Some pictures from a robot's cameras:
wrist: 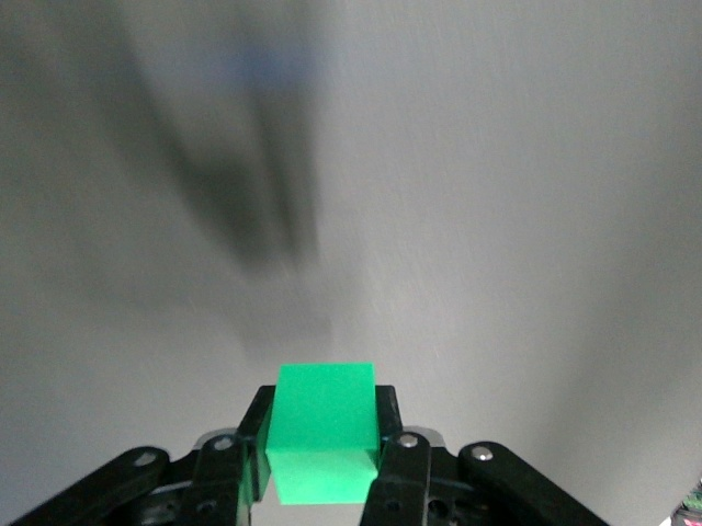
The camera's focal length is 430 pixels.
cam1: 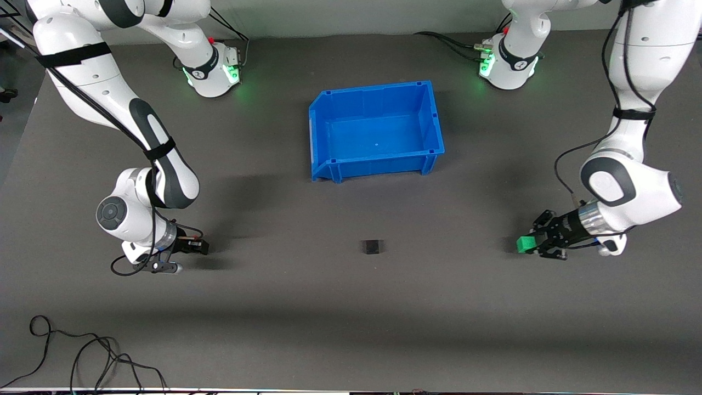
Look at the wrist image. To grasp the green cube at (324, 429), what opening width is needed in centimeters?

3.4 cm

